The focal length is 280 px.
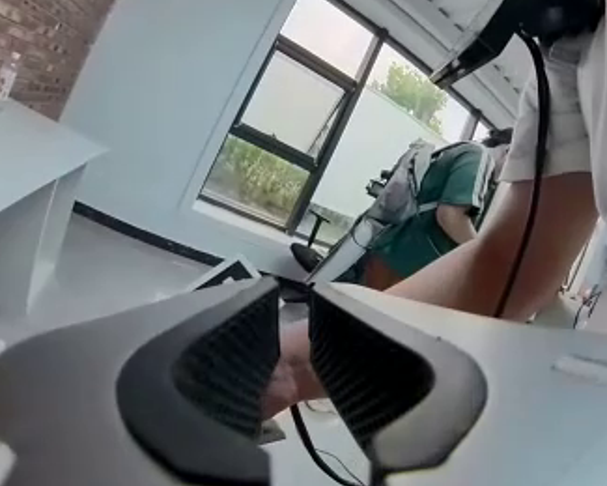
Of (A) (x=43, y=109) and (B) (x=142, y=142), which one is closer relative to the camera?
(A) (x=43, y=109)

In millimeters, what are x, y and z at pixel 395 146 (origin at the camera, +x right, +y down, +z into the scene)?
(1026, -1013, 2894)

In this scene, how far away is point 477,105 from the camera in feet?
10.107

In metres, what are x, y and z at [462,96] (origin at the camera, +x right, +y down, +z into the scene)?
(2.078, -1.729, 2.974)

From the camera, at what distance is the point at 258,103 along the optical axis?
224.0 cm

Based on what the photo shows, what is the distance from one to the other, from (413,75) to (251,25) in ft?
6.463

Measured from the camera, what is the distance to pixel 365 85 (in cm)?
243.2

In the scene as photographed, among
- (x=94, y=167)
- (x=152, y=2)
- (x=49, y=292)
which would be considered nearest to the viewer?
(x=49, y=292)

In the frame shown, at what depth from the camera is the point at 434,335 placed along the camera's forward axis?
7.6 centimetres

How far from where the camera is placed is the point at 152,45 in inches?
58.17

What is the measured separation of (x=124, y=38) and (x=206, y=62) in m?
0.638

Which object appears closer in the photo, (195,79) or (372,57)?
(195,79)

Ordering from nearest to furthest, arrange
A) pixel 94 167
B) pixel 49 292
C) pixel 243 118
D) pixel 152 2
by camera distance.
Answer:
pixel 49 292
pixel 152 2
pixel 94 167
pixel 243 118

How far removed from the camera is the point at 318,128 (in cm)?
253.5

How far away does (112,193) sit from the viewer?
186.5 centimetres

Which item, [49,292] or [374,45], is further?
[374,45]

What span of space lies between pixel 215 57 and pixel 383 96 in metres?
1.791

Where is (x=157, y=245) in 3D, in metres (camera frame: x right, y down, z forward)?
(-1.155, 0.071, 2.151)

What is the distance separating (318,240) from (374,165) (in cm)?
99.8

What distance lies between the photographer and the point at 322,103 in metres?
2.438

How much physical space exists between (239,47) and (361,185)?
1855 mm

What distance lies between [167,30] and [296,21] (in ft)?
3.925

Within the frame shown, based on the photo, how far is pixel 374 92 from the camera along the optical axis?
254.0cm
